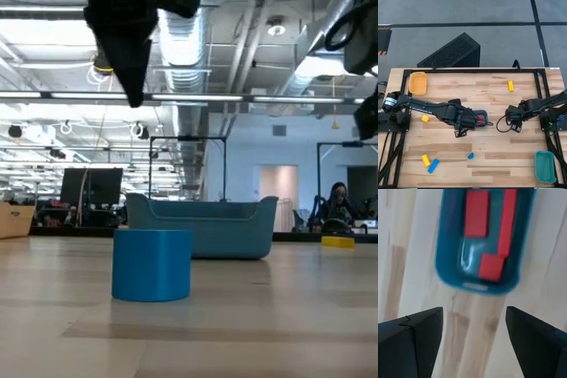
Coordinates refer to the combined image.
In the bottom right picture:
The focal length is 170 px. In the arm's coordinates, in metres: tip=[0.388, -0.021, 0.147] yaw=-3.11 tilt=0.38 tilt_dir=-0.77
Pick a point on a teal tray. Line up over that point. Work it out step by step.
Teal tray: at (445, 267)
Where the gripper would land: (489, 295)
Gap right in the picture ~ -0.061 m
Gap up in the picture ~ 0.033 m
Picture right, in the arm's axes = (cos(yaw), sin(yaw)) = (cos(-3.11), sin(-3.11)) = (-1.000, -0.032)
Picture up, in the arm's axes = (-sin(yaw), cos(yaw)) = (0.032, -1.000)
Move = gap right * picture right + gap up * picture up = -0.061 * (-1.000, -0.032) + 0.033 * (0.032, -1.000) = (0.062, -0.031) m
Goal = tip + move = (0.388, -0.021) + (0.062, -0.031) = (0.450, -0.052) m
Length of the move = sqrt(0.062**2 + (-0.031)**2) = 0.069 m
Lined up before moving (within 0.02 m)? 0.069 >= 0.02, so no
